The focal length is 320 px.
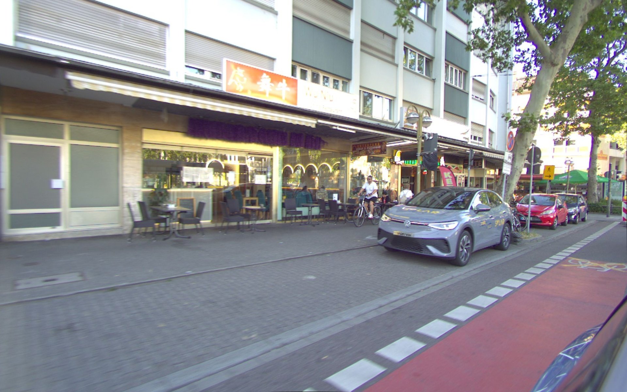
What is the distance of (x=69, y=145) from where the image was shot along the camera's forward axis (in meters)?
7.72

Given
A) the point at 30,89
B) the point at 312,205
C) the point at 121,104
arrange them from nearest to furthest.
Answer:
the point at 30,89, the point at 121,104, the point at 312,205

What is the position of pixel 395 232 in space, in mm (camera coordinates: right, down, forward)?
(1848, 822, 6904)

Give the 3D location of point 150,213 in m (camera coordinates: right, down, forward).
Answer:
(-4.82, 0.63, 9.86)

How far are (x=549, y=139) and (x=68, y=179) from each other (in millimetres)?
51421

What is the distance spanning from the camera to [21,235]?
713 cm

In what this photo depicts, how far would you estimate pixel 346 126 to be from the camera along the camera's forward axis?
1070 centimetres

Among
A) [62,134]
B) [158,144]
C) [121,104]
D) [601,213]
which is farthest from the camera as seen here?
[601,213]

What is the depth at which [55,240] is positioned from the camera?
23.4 ft

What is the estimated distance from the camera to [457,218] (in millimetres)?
6506

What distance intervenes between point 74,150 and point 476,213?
371 inches

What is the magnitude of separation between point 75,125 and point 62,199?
5.66ft

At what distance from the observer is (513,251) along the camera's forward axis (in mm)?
8262

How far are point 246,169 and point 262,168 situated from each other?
1060 mm

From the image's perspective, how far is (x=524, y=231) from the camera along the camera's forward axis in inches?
426

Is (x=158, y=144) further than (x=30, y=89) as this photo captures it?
Yes

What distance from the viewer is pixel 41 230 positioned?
294 inches

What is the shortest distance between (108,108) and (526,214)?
15.6 m

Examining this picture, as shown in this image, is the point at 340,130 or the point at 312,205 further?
the point at 340,130

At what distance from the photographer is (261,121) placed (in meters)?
10.4

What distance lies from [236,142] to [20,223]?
5643 millimetres

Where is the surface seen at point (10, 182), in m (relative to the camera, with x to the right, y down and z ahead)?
(-6.58, -0.21, 7.13)

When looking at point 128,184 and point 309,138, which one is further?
point 309,138
